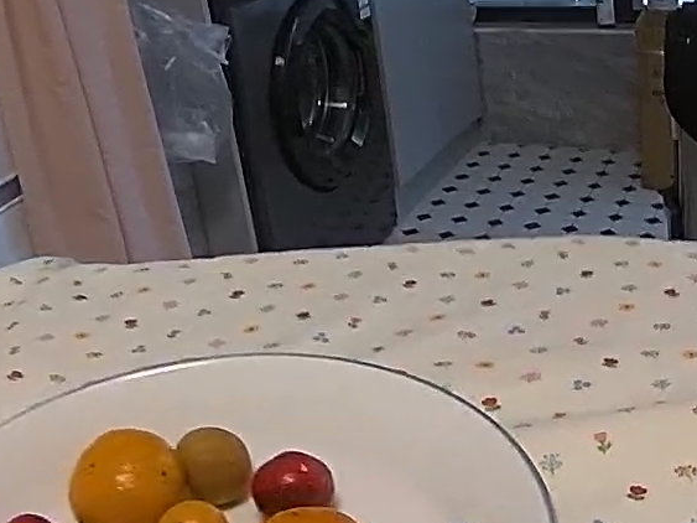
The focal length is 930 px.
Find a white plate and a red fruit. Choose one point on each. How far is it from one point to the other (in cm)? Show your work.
White plate: at (415, 460), depth ≈ 29.1 cm
Red fruit: at (284, 482), depth ≈ 29.5 cm
Offset across the image ≈ 4.3 cm
Depth offset = 29.5 - 29.1 = 0.4 cm
Straight-line distance = √(offset across the image² + depth offset²) = √(4.3² + 0.4²) = 4.3 cm
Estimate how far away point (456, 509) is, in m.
0.27
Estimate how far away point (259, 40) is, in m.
1.72
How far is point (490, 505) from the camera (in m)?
0.26
